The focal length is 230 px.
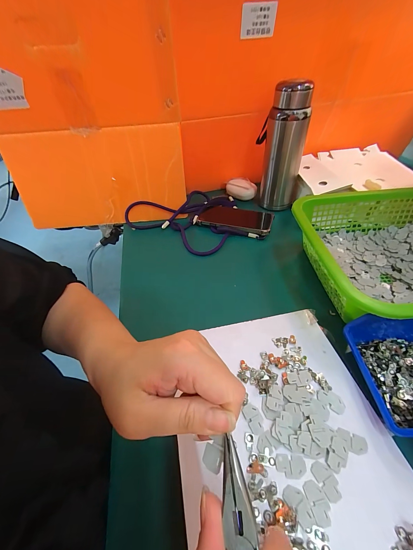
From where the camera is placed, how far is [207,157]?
24.64 inches

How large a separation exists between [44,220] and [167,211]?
0.948 ft

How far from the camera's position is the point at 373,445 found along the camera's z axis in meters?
0.21

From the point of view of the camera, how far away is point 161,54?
404 millimetres

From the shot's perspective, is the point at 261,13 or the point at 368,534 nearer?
the point at 368,534

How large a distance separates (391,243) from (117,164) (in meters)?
0.57

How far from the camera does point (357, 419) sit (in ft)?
0.76

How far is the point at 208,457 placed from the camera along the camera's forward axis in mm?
135

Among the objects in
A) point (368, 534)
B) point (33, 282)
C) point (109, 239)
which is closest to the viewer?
point (368, 534)

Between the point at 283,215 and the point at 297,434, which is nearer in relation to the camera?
the point at 297,434

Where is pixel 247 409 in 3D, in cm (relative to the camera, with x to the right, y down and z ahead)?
(4.4, 14.2, 23.8)

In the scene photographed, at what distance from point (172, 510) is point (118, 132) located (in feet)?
1.89

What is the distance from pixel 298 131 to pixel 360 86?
0.745ft

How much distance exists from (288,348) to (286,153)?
15.51 inches

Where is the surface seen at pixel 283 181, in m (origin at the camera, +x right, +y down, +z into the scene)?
(0.175, -0.212, 0.510)

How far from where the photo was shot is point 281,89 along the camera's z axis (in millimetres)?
402

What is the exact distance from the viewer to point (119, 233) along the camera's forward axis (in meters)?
1.03

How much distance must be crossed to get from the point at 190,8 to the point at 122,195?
1.158 ft

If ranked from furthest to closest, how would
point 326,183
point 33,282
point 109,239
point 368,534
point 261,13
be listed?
point 109,239, point 326,183, point 261,13, point 33,282, point 368,534

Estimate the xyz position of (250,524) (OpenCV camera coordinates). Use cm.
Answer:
(2.1, 12.0, 10.8)

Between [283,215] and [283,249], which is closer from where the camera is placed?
[283,249]

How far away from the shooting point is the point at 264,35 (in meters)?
0.39

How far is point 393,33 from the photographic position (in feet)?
1.51
